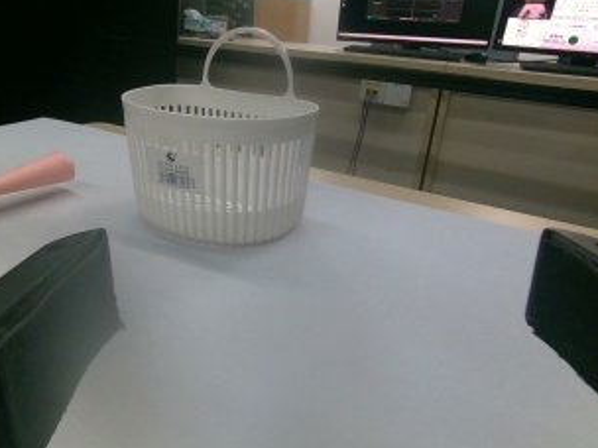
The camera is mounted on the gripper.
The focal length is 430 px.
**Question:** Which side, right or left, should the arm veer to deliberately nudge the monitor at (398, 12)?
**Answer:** right

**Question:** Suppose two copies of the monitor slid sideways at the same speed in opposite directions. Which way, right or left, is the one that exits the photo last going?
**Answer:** left

